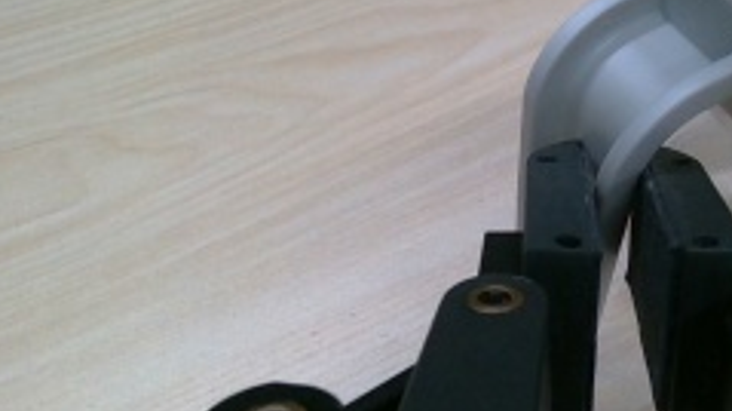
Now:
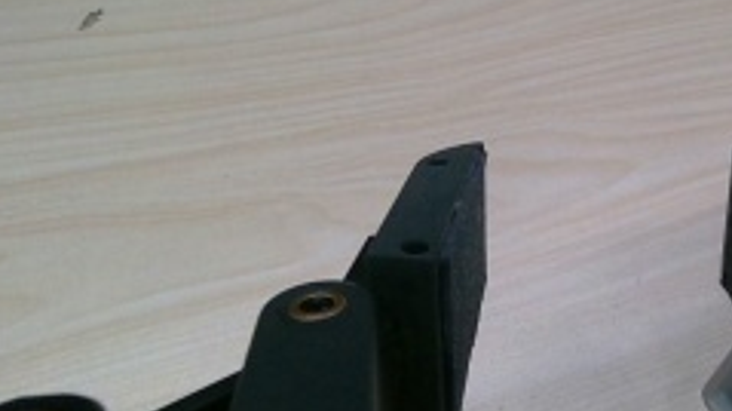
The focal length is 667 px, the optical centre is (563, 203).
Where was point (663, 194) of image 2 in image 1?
[519, 60]
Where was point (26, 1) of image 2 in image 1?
out of view
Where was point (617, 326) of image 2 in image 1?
[457, 219]
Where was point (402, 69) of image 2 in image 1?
out of view
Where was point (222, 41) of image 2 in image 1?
out of view
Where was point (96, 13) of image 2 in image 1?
out of view
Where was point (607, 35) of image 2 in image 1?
out of view
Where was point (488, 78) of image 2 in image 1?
out of view
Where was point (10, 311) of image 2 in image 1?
out of view
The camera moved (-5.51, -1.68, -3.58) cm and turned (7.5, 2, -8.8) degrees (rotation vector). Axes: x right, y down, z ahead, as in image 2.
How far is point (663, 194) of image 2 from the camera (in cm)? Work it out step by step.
Match in image 1: (519, 60)
Lens distortion: small
Without the rotation = (519, 60) rotated by (-7.5, -2, 8.8) degrees = (512, 142)
Shift in x = 512 - 663 = -151 px
Pixels from centre = 512 - 563 = -51 px
Depth = (focal length · move right - pixels from centre · move ahead) / shift = (667 · (-5.51) - (-51) · (-3.58)) / (-151) = (-3675.17 - 182.58) / (-151) = -3857.75 / (-151) = 25.5 cm
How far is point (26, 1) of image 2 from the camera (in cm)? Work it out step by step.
Match in image 1: out of view, so can't triangulate
Depth by eye ≈ 28.1 cm
